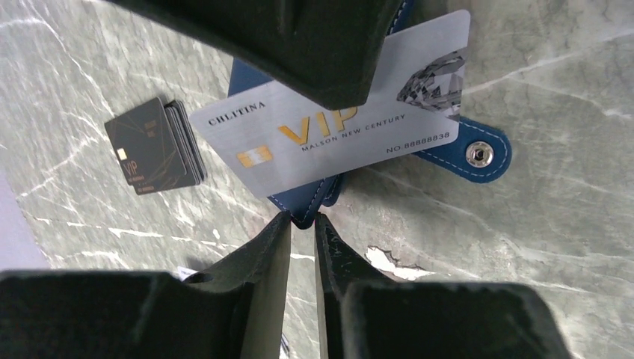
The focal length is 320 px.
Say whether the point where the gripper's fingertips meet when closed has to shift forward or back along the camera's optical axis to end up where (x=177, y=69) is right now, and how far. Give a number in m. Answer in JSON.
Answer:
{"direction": "forward", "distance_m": 0.052}

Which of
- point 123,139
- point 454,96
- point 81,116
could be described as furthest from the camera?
point 81,116

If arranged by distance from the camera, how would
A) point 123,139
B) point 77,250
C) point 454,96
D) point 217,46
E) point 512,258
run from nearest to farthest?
point 217,46
point 454,96
point 512,258
point 123,139
point 77,250

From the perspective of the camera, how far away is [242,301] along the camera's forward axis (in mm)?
55

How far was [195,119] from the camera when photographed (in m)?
0.096

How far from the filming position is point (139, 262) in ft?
1.065

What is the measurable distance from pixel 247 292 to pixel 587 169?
0.392ft

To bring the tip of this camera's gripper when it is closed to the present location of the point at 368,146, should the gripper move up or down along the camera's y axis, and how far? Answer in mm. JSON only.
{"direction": "up", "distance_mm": 31}

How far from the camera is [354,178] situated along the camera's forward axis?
0.160 meters

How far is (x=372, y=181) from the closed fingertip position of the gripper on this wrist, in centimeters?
3.8

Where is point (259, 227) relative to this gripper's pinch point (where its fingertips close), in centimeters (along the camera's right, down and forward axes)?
(-3.1, 1.3, 6.0)

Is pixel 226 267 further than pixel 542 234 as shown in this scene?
No

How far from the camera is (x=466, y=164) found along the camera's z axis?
0.424ft

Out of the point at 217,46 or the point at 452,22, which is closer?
the point at 217,46

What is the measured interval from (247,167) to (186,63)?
0.377 ft

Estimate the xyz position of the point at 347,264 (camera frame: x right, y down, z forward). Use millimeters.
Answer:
(8, 22, 86)

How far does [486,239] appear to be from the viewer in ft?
0.445

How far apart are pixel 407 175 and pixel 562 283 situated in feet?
0.239

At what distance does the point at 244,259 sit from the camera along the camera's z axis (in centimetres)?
8.9

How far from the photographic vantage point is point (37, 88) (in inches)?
12.58

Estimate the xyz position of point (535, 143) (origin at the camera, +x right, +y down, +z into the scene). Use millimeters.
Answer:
(79, -14, 115)

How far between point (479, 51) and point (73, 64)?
30.7 centimetres

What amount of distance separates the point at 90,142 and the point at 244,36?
302mm

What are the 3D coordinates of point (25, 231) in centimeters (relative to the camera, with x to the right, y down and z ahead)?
(-44.7, 7.7, 49.1)

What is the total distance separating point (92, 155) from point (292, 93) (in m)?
0.293

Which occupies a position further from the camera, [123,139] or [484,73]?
[123,139]

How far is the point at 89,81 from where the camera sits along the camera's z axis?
263mm
